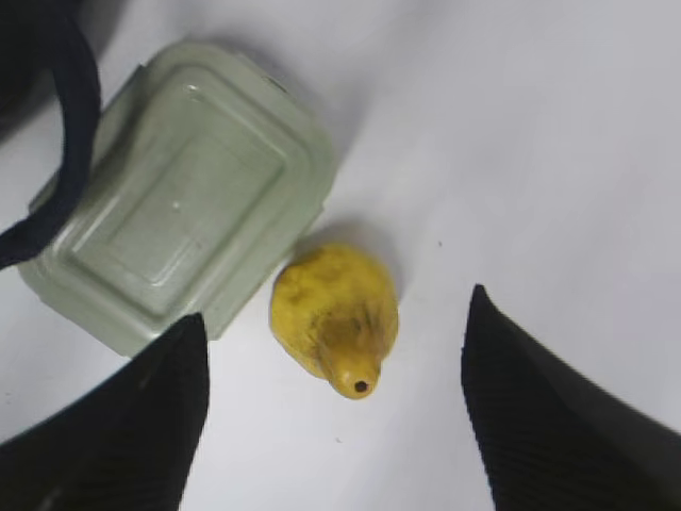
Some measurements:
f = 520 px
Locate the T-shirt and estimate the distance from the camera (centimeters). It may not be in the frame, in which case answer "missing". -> missing
Can the camera see the pear right now? -> yes
